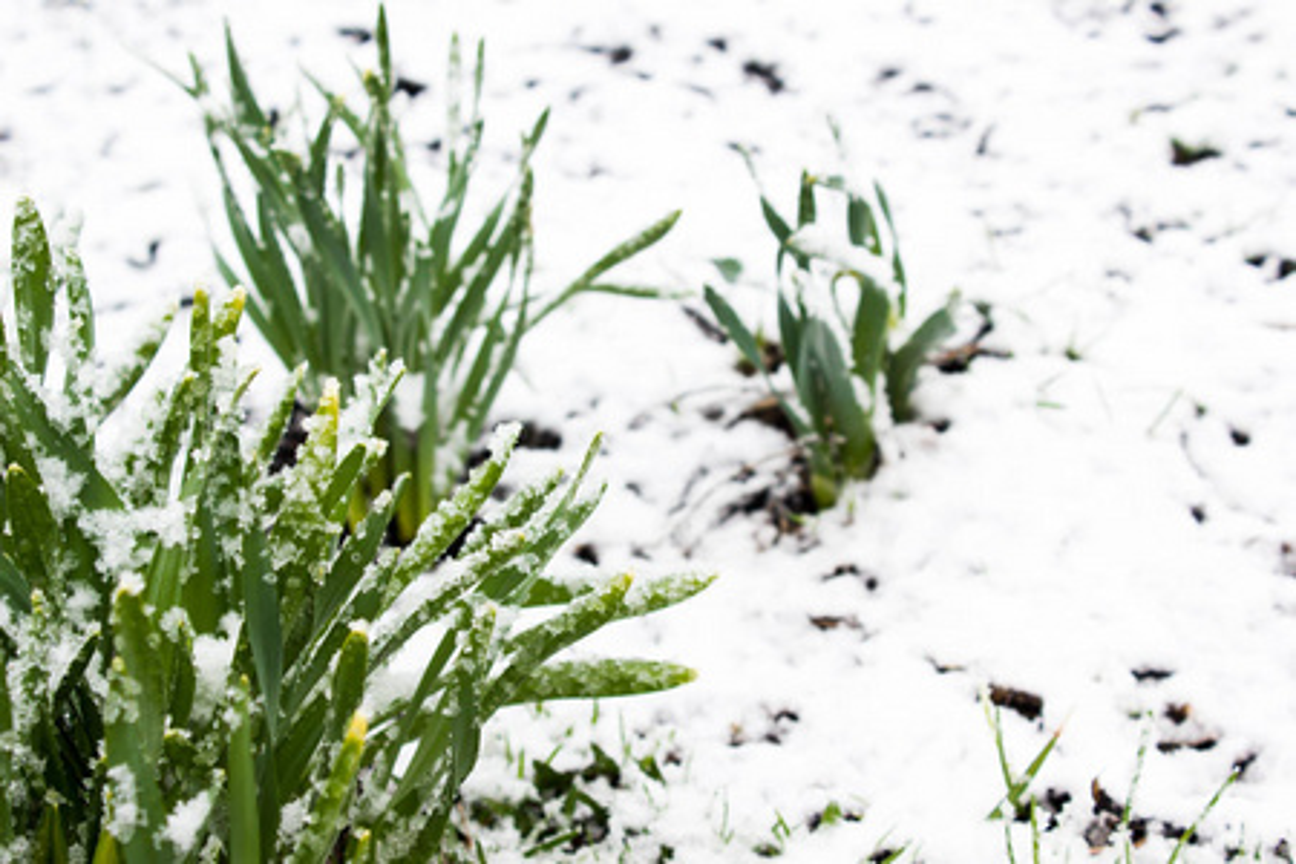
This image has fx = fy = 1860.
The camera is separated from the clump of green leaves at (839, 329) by 82.9 cm.
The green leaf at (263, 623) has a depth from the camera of 53.7 cm.
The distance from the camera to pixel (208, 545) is 55.0 cm.
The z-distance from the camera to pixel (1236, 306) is 95.2 cm.
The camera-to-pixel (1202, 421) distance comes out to 88.5 cm.
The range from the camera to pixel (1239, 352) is 92.1 cm.
